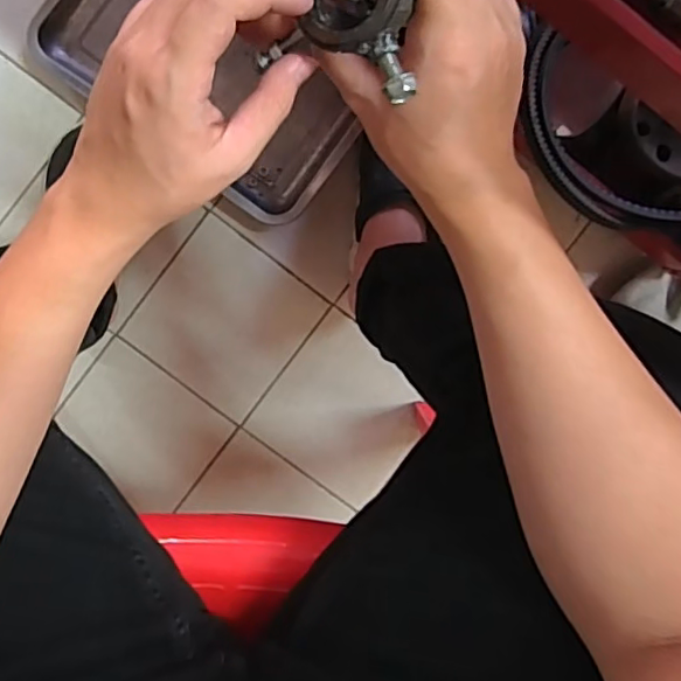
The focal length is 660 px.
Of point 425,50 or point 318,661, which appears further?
point 318,661

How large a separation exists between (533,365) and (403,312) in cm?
31.4

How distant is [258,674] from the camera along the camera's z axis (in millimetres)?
429

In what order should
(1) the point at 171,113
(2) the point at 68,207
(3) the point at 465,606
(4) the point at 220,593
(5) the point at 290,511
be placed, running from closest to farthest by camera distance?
(1) the point at 171,113 → (2) the point at 68,207 → (3) the point at 465,606 → (4) the point at 220,593 → (5) the point at 290,511

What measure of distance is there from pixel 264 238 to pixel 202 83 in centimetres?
57.5

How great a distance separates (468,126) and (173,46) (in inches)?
5.30

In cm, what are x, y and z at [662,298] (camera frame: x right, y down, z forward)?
(38.2, -6.3, 85.3)

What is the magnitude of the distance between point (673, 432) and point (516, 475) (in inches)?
2.74

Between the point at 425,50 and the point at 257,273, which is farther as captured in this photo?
the point at 257,273

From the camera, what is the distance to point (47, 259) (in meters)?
0.28

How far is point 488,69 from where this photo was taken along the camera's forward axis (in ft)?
0.90

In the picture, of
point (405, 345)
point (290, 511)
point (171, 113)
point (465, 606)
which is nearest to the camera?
point (171, 113)

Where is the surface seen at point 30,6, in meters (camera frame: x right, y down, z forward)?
(-0.375, -0.403, 0.692)

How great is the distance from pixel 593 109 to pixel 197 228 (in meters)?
0.48

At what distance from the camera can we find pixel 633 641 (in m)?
0.32

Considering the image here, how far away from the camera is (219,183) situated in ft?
0.91

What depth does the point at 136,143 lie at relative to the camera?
0.822 ft

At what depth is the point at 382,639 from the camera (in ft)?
1.34

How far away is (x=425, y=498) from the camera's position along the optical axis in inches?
16.43

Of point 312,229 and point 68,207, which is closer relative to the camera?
point 68,207

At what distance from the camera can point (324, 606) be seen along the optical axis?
0.44 m

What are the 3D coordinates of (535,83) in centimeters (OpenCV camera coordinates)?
(19.9, -27.1, 66.9)

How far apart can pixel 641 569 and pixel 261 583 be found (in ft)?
0.93
